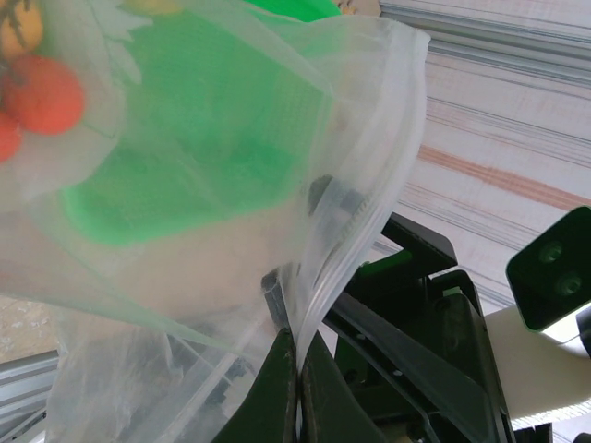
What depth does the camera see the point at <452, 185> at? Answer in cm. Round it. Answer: 76 cm
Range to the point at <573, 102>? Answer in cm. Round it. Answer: 68 cm
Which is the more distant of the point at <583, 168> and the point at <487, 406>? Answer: The point at <583, 168>
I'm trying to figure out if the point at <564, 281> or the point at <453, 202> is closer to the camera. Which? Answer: The point at <564, 281>
